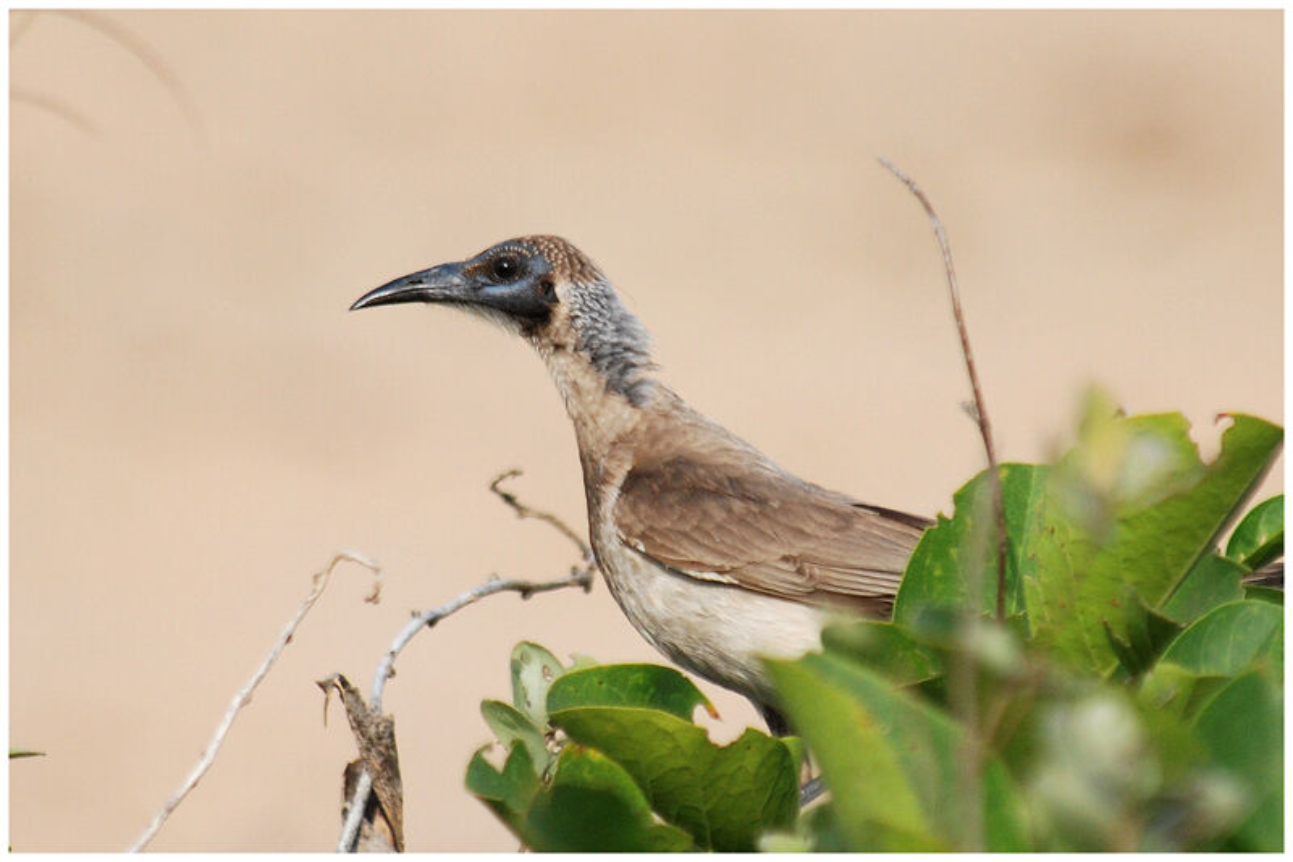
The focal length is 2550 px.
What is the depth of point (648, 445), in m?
0.75
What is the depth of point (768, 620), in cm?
69.4
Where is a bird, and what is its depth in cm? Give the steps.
Pixel: (676, 479)
Edge pixels: (472, 261), (817, 644)
Apparent size = √((817 - 472)² + (644 - 261)²) = 515 px
Physical size ≈ 14.5 cm
Depth = focal length · physical size / apparent size = 2550 · 14.5 / 515 = 71.8 cm
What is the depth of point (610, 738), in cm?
43.3
